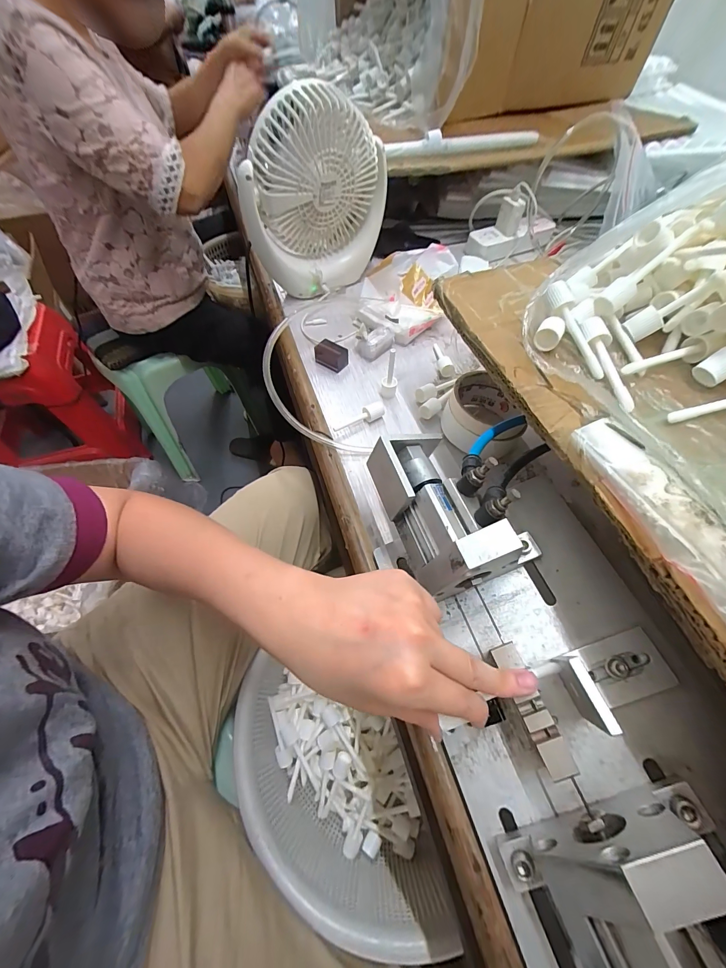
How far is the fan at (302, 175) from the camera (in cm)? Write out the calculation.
Edge pixels: (310, 77), (310, 299)
Physical size ≈ 29.7 cm
Size in the image = 299 − 77 = 222 px
Focal length ≈ 350 px
Depth = focal length × physical size / size in the image = 350 × 29.7 / 222 = 46.8 cm
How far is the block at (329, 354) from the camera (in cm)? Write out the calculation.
Edge pixels: (314, 347), (348, 364)
Physical size ≈ 5.0 cm
Size in the image = √((348 − 314)² + (364 − 347)²) = 38 px
Depth = focal length × physical size / size in the image = 350 × 5.0 / 38 = 46.1 cm
